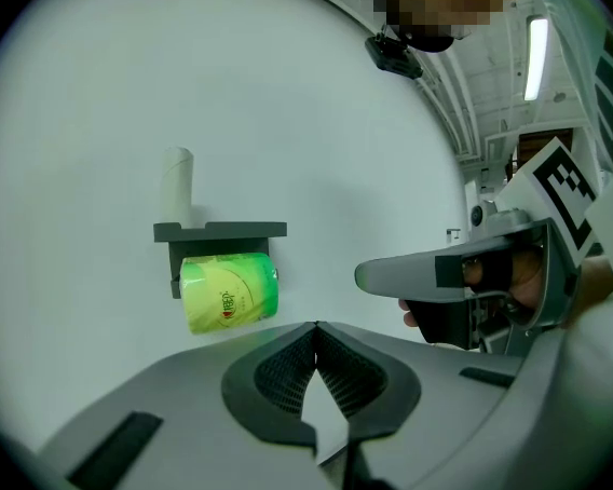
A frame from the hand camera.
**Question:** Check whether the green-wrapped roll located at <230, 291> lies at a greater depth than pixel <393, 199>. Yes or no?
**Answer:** No

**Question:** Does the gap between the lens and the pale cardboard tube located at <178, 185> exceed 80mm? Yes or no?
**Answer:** Yes

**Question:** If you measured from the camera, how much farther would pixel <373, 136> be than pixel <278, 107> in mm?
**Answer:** Approx. 172mm

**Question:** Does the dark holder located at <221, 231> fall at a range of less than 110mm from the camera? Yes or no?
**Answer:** No

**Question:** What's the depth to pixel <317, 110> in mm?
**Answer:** Approx. 340mm

